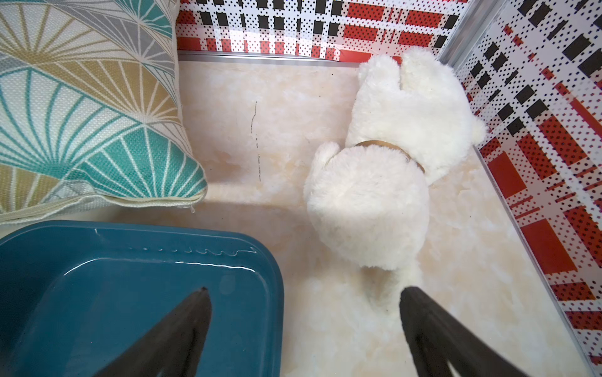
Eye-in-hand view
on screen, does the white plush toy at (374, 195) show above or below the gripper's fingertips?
In the photo, the white plush toy at (374, 195) is above the gripper's fingertips.
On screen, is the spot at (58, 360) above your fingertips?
No.
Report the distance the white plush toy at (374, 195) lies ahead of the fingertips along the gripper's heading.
Still 92 mm.
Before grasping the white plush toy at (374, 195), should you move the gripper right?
Yes
